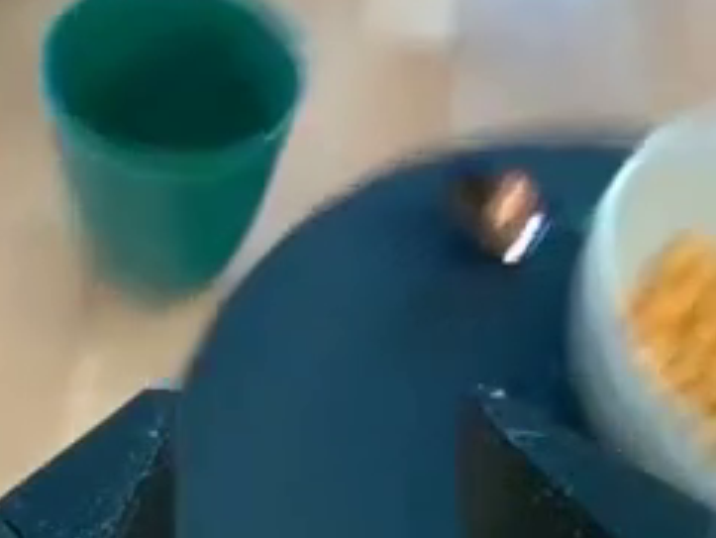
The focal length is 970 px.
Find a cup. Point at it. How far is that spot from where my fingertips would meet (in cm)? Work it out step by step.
Where the fingertips would meet: pixel (315, 425), depth ≈ 11.0 cm
Cup: pixel (173, 66), depth ≈ 33.0 cm
Ahead = object depth - fingertip depth = 33.0 - 11.0 = 22.0 cm
Right of the fingertips ≈ -2.8 cm
Down from the fingertips ≈ -8.4 cm
Straight-line distance = √(ahead² + right² + down²) = √(22.0² + (-2.8)² + (-8.4)²) = 23.7 cm
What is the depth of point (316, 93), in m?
0.424
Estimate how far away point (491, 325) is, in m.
0.367
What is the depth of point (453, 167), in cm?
40.4
